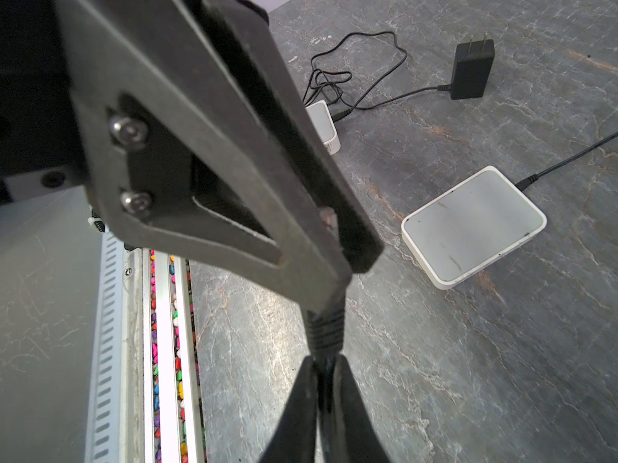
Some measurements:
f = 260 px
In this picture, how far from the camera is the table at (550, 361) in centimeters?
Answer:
Approximately 19.9 cm.
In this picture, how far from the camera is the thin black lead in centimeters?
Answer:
Approximately 24.3 cm.
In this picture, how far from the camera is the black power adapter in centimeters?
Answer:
Approximately 27.7 cm.
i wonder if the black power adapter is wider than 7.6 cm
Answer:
No.
